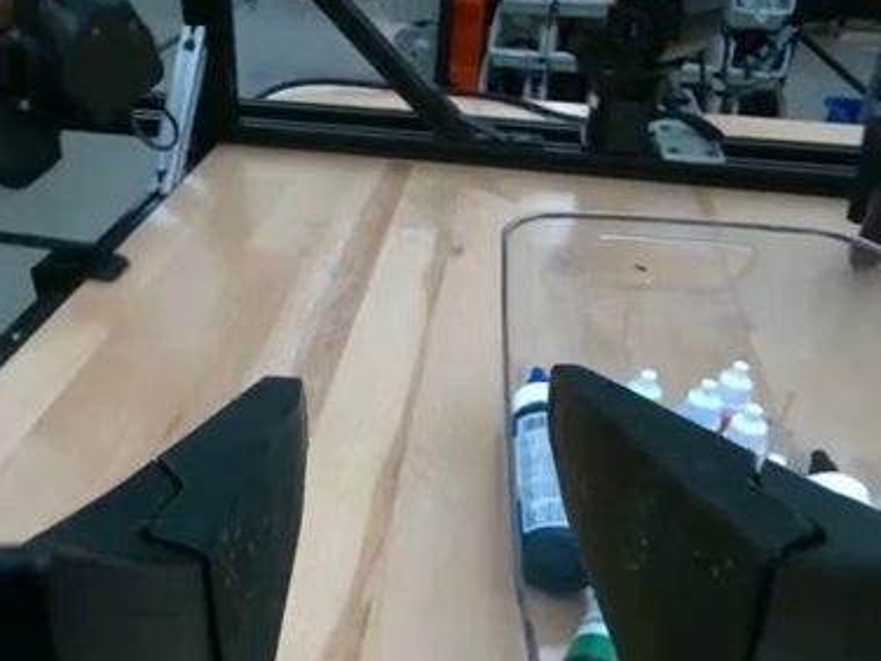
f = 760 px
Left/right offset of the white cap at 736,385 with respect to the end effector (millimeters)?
159 right
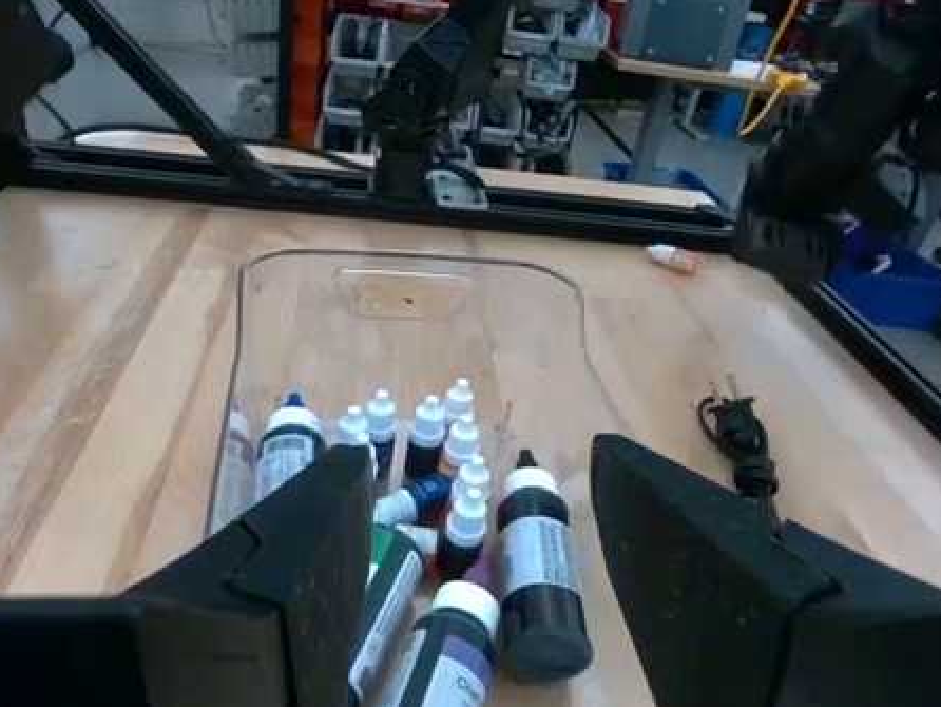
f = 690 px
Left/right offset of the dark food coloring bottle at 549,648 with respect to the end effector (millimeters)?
38 right
